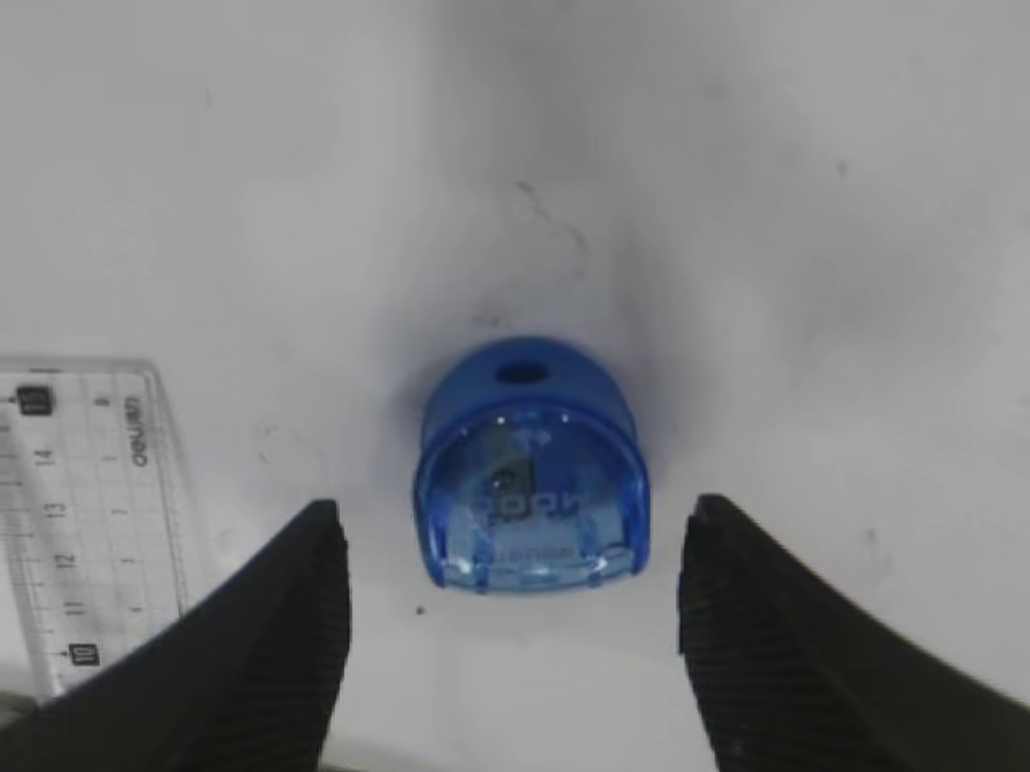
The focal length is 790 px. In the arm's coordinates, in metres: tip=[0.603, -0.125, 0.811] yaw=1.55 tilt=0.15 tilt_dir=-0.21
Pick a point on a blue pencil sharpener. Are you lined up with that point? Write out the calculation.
Blue pencil sharpener: pixel (533, 467)
Where the gripper would land: (510, 520)
Error right in the picture: about 0.003 m
Error up in the picture: about 0.012 m
Picture right, in the arm's axes = (cos(yaw), sin(yaw)) = (cos(1.55), sin(1.55)) = (0.021, 1.000)
Picture up, in the arm's axes = (-sin(yaw), cos(yaw)) = (-1.000, 0.021)
Move = error right * picture right + error up * picture up = 0.003 * (0.021, 1.000) + 0.012 * (-1.000, 0.021) = (-0.012, 0.003) m
Goal = tip + move = (0.603, -0.125) + (-0.012, 0.003) = (0.591, -0.122) m
Length of the move = sqrt((-0.012)^2 + 0.003^2) = 0.012 m
Lined up (within 0.02 m)? 0.012 < 0.02, so yes
